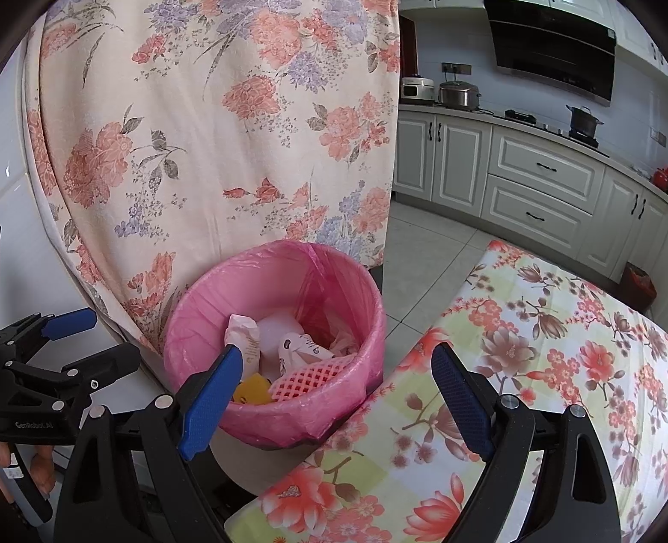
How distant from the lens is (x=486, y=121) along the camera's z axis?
3.873ft

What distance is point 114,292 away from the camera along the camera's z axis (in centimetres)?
26.6

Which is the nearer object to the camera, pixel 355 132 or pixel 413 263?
pixel 355 132

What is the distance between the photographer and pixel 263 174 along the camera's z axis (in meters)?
0.383

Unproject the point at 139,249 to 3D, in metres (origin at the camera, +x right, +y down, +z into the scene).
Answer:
(-0.243, -0.029, 0.265)

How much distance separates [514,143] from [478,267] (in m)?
1.321

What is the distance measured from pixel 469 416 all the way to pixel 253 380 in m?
0.303

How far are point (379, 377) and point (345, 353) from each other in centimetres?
9.5

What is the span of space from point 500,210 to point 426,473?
168.6cm

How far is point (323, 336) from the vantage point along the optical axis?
0.440 m

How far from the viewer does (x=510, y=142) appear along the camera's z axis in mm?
1147

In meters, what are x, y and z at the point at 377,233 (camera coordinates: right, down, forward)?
(0.113, -0.099, 0.682)

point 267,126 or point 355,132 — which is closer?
point 267,126

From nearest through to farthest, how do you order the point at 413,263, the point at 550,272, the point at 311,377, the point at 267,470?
1. the point at 311,377
2. the point at 267,470
3. the point at 550,272
4. the point at 413,263

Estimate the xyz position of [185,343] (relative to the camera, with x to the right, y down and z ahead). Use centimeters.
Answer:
(-17.1, 8.2, 26.2)

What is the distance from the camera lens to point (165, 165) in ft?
0.914

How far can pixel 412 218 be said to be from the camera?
5.918 ft

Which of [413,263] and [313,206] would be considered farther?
[413,263]

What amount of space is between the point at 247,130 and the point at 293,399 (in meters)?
0.353

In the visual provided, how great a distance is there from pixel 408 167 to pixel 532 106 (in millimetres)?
1130

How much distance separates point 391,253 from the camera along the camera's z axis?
1510mm

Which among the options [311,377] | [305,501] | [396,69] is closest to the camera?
[305,501]

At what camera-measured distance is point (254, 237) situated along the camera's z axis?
430mm
